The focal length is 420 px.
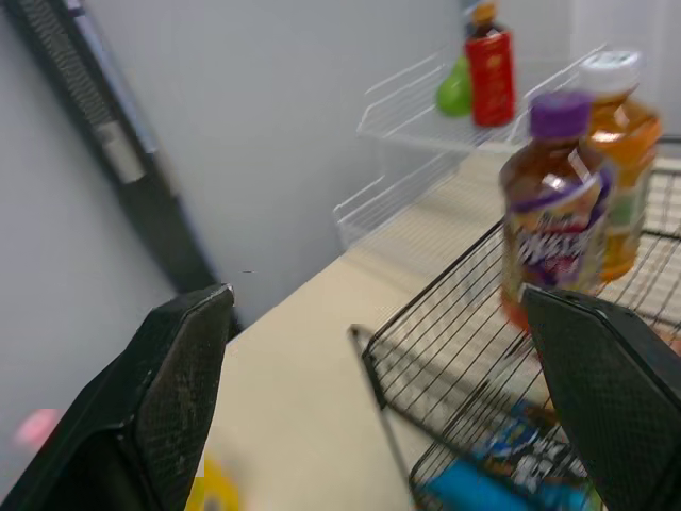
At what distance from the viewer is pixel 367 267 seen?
660 mm

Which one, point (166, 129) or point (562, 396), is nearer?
point (562, 396)

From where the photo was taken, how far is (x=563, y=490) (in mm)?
267

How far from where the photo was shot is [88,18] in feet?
1.646

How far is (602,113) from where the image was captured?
0.835ft

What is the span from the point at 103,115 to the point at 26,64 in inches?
3.67

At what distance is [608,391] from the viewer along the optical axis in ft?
0.232

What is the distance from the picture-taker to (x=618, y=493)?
6.9 centimetres

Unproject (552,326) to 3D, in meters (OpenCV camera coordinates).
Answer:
(0.045, 0.015, 0.089)

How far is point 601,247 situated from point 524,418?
160mm

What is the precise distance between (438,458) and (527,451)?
0.071 metres

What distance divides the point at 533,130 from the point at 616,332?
18.9 centimetres

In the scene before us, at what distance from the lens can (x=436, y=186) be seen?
0.810m

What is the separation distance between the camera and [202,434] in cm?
7.8

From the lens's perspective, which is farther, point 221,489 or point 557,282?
point 221,489

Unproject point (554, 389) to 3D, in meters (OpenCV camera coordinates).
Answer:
(0.045, 0.028, 0.087)

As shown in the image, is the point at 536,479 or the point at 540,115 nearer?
the point at 540,115

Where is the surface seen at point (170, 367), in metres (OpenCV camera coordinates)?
(-0.027, 0.018, 0.066)

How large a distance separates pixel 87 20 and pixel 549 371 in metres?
0.623

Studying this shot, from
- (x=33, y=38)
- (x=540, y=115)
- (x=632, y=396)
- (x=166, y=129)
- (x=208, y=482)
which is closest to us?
(x=632, y=396)

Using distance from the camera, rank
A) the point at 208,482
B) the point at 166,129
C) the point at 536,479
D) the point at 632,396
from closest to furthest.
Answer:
the point at 632,396
the point at 536,479
the point at 208,482
the point at 166,129

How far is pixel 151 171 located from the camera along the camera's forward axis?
598mm
